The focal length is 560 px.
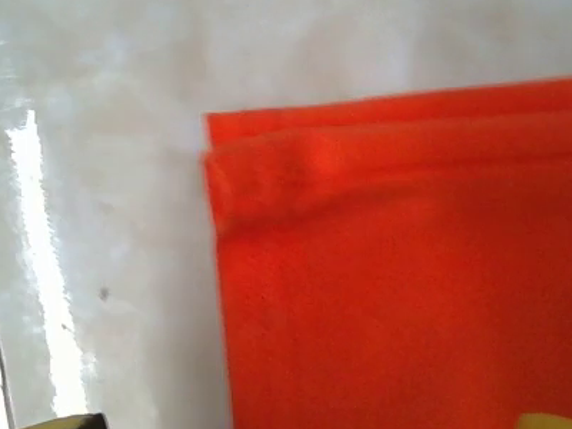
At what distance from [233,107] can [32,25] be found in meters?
0.060

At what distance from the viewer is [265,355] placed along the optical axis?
0.477 ft

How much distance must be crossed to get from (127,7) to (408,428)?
13.6cm

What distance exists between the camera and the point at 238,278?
5.84 inches

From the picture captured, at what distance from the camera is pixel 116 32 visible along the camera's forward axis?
0.157 m

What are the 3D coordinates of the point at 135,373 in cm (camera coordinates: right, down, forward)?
(-3.9, 4.1, 14.5)

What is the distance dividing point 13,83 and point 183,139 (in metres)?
0.048

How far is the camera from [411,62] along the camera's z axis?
0.157 metres

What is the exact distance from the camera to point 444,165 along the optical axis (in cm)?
14.9

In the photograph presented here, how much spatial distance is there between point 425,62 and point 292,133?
0.143 ft

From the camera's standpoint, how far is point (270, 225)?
0.149 m

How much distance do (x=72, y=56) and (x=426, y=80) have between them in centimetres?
9.8

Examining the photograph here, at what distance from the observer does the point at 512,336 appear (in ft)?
0.471

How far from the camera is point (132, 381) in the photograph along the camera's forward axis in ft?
0.474

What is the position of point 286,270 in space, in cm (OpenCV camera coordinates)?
(0.0, 1.5, 14.8)

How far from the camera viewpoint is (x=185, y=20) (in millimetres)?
158

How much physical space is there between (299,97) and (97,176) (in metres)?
0.058

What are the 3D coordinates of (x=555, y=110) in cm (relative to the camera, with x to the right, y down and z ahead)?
(7.4, -2.8, 15.1)
